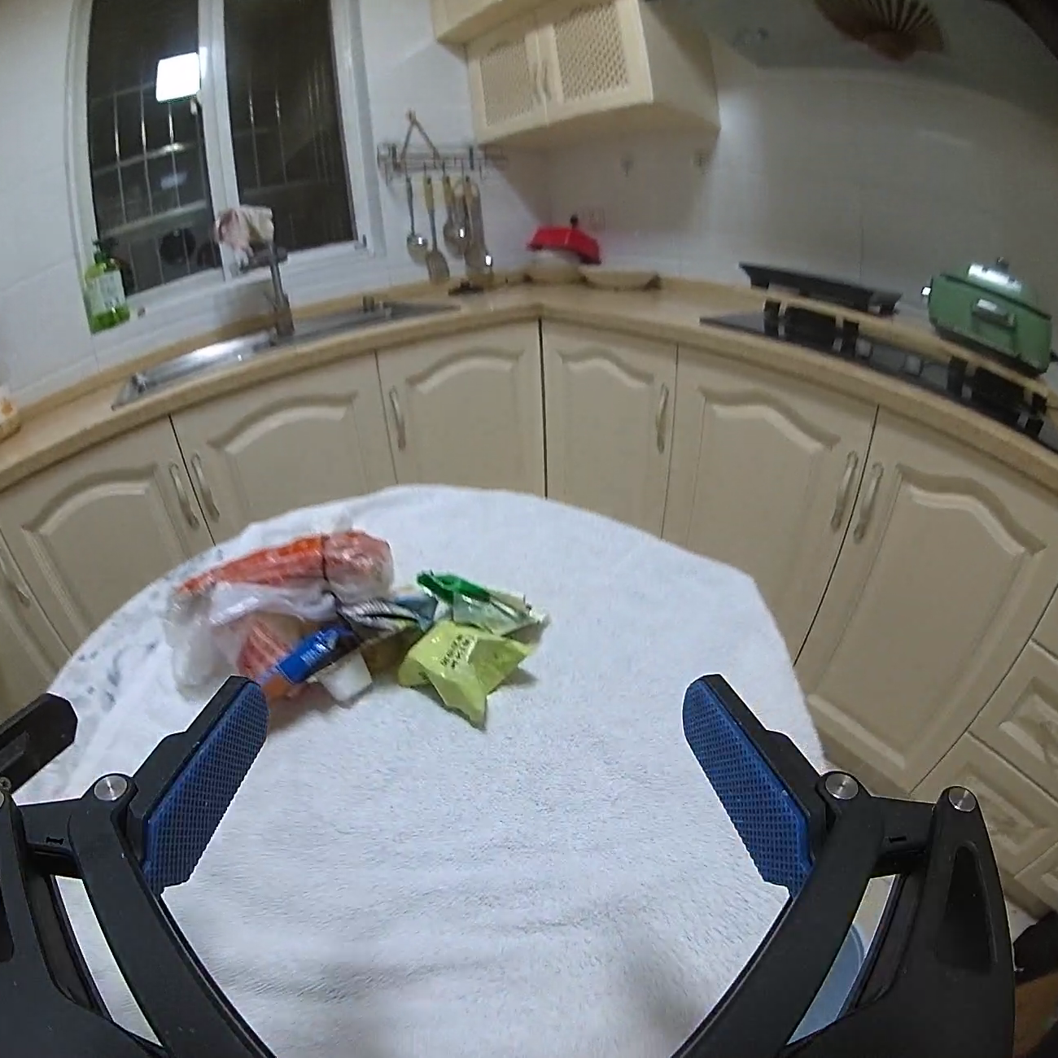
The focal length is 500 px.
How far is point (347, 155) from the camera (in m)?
1.22
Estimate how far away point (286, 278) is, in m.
1.30
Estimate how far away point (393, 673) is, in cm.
31.5
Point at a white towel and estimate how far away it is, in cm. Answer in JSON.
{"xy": [408, 880], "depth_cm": 19.5}
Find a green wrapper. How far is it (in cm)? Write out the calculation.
Pixel: (466, 662)
Edge pixels: (420, 640), (499, 684)
Size in pixels = sqrt((499 - 420)^2 + (684 - 640)^2) = 90 px
True size ≈ 5.5 cm
Distance from the camera = focal length * true size / size in pixels = 500 * 5.5 / 90 = 30.6 cm
